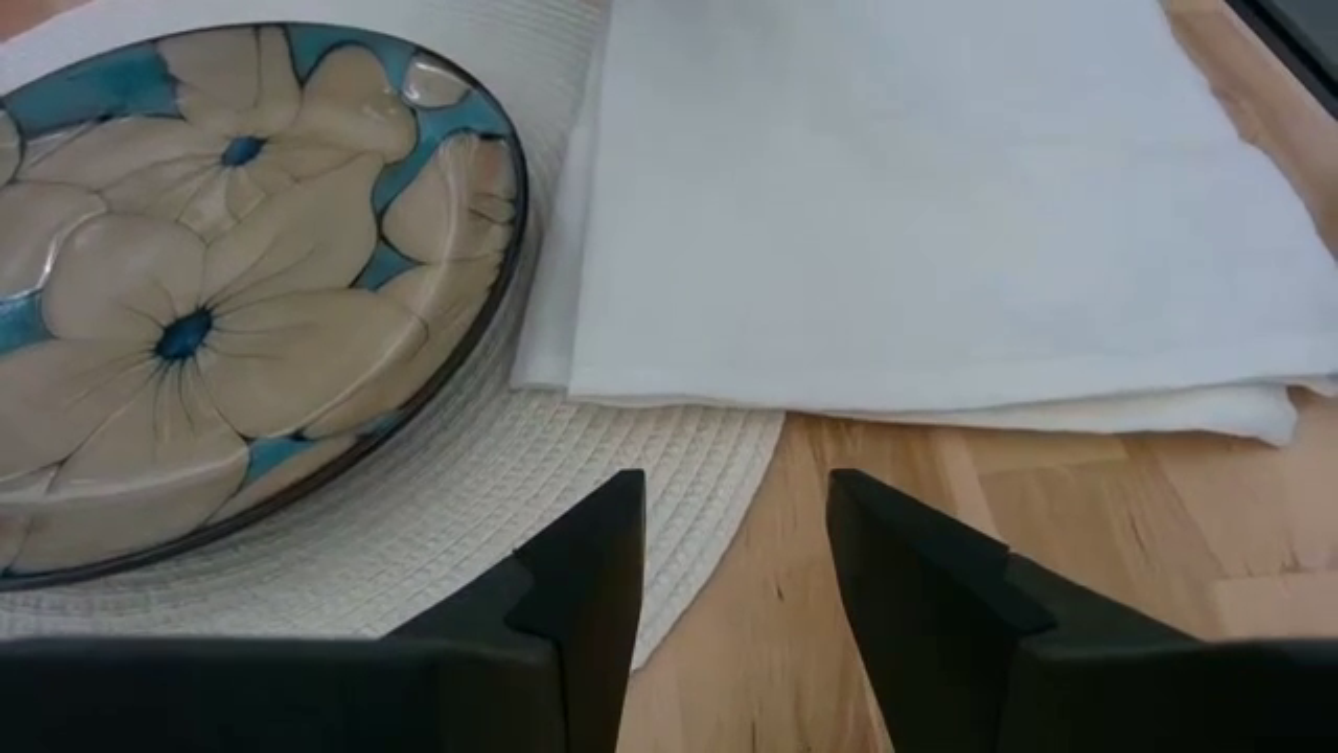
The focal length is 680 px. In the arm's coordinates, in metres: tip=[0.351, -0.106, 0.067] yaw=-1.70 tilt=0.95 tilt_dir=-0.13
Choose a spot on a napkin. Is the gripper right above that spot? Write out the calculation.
Napkin: pixel (918, 189)
Spot straight below the gripper: (716, 619)
Offset right in the image ≈ 0.077 m
Offset up in the image ≈ 0.147 m
Image right, in the arm's axes = (cos(yaw), sin(yaw)) = (cos(-1.70), sin(-1.70)) = (-0.129, -0.992)
Image up, in the arm's axes = (-sin(yaw), cos(yaw)) = (0.992, -0.129)
Move = offset right × image right + offset up × image up = 0.077 × (-0.129, -0.992) + 0.147 × (0.992, -0.129) = (0.136, -0.095) m
Target = tip + move = (0.351, -0.106) + (0.136, -0.095) = (0.487, -0.201) m
Distance to move = √(0.136² + (-0.095)²) = 0.166 m
Lined up (within 0.02 m)? 0.166 ≥ 0.02, so no
